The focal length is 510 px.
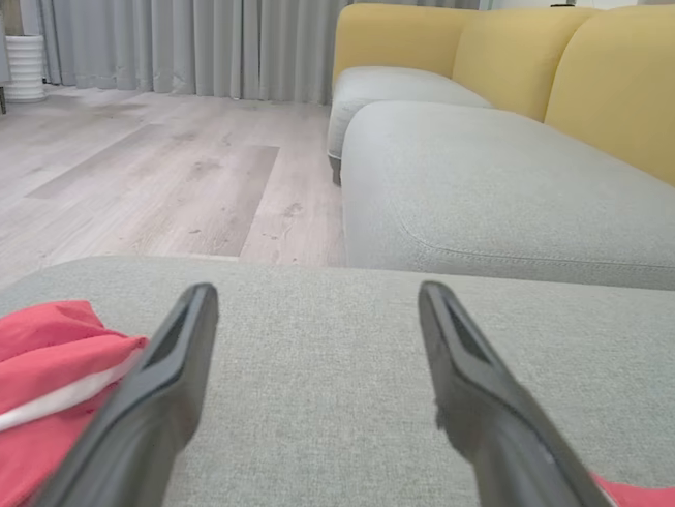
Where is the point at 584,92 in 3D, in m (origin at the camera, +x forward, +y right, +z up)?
(1.373, 0.661, 0.431)

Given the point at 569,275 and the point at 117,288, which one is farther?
the point at 569,275

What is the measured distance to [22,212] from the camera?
1.425 metres

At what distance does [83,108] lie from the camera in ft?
9.395

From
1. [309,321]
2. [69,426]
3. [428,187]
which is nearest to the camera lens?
[69,426]

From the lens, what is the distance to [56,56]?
344.3 cm

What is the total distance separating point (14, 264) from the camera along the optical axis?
1140mm

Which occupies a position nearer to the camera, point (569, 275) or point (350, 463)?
point (350, 463)

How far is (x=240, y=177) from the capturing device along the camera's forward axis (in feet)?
6.243

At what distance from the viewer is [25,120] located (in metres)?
2.452

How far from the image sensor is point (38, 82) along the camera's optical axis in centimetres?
287.0

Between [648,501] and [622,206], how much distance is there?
603 mm

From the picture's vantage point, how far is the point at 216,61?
3521 mm

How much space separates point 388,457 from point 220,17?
369.2cm

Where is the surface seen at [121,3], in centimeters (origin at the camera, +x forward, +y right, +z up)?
(334.8, -145.8, 169.1)

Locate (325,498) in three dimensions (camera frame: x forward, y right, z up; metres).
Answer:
(0.220, -0.005, -0.108)

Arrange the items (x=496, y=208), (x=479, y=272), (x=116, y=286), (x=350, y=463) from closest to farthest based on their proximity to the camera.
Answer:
(x=350, y=463) < (x=116, y=286) < (x=479, y=272) < (x=496, y=208)

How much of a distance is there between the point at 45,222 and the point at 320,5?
8.800 feet

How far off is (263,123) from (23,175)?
55.29 inches

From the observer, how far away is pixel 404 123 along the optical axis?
1200mm

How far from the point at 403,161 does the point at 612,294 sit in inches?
20.54

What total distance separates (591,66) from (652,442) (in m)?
1.346

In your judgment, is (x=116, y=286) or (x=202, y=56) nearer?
(x=116, y=286)
